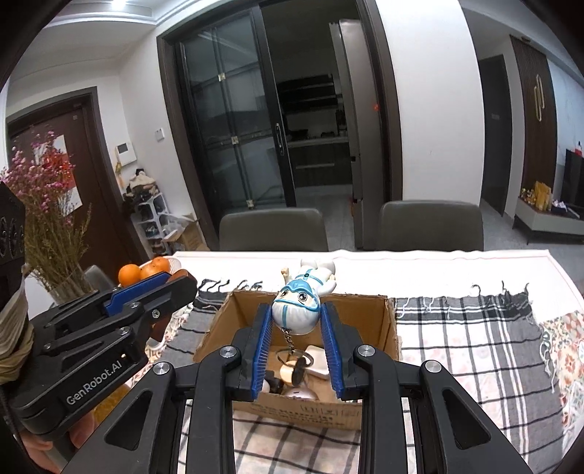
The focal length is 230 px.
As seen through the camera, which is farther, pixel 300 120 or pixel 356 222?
pixel 300 120

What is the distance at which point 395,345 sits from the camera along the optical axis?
21.2 cm

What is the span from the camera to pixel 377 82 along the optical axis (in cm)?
102.7

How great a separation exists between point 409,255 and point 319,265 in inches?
20.42

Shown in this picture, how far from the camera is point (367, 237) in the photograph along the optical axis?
175.8 centimetres

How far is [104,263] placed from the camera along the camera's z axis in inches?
54.95

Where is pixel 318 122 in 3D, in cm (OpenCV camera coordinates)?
(35.3, -201.1, 308.9)

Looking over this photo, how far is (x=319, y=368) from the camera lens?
1.055 feet

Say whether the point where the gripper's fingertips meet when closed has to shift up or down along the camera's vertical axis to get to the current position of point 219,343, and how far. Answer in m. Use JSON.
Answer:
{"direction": "down", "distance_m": 0.093}

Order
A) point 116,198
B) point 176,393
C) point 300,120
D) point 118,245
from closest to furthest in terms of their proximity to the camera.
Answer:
point 176,393 < point 116,198 < point 118,245 < point 300,120

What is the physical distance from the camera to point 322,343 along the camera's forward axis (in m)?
0.35

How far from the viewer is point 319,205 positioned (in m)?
2.76

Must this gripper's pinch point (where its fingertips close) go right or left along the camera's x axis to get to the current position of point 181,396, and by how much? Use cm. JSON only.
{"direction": "left", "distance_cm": 4.4}

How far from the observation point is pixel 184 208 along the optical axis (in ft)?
5.66

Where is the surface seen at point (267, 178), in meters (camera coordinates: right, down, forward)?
(-0.202, -0.523, 1.552)

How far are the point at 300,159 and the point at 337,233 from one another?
1.63 metres

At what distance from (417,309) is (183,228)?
67.47 inches

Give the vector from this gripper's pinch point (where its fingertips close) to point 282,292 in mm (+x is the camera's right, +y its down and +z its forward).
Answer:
(-8, -14, -10)

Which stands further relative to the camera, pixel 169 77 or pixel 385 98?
pixel 169 77

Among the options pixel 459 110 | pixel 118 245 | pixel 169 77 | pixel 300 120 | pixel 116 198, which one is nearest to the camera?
pixel 459 110

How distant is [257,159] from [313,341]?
141.0 centimetres

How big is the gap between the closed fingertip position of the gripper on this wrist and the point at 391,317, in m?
0.17

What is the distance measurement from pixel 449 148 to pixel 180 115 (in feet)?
6.13

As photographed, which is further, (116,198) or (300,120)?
(300,120)

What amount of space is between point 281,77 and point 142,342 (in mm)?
3645

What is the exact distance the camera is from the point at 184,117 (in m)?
1.36

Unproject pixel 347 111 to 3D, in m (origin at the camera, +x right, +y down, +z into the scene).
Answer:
(0.350, -0.947, 1.280)
